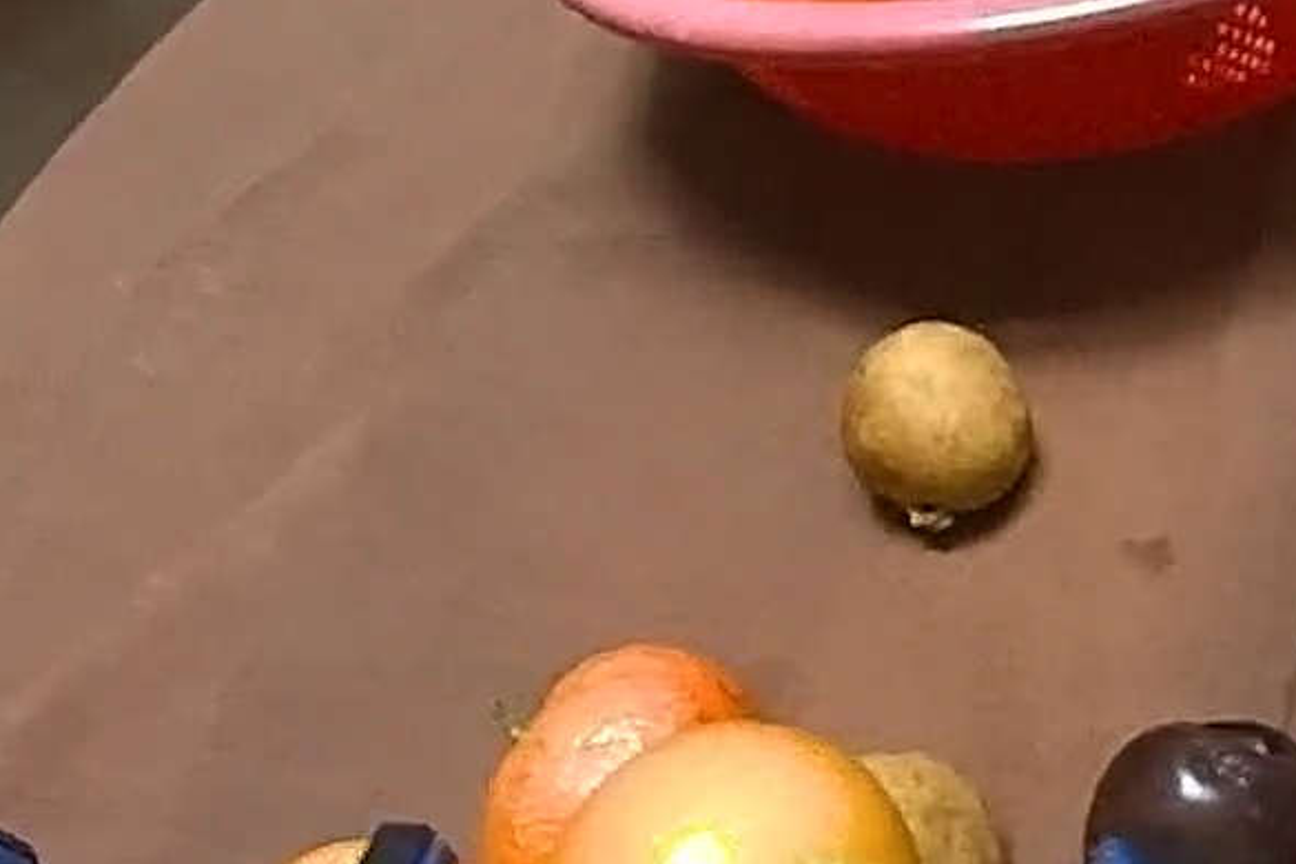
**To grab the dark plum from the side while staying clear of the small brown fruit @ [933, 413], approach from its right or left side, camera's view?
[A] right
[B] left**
A

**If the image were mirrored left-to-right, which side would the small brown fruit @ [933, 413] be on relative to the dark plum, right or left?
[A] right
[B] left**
A

